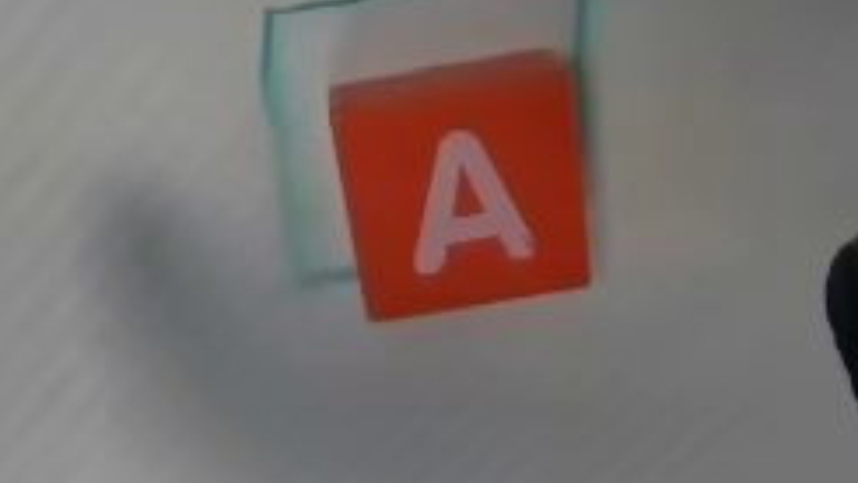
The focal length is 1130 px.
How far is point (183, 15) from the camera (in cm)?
14.7
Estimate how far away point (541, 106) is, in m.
0.137
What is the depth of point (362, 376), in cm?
16.6
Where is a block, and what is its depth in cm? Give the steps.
Location: (460, 187)
Opposite edges: (347, 204), (579, 164)
Apparent size = sqrt((579 - 347)^2 + (204 - 164)^2) = 235 px
True size: about 2.9 cm
Depth = focal length * true size / apparent size = 1130 * 2.9 / 235 = 13.9 cm
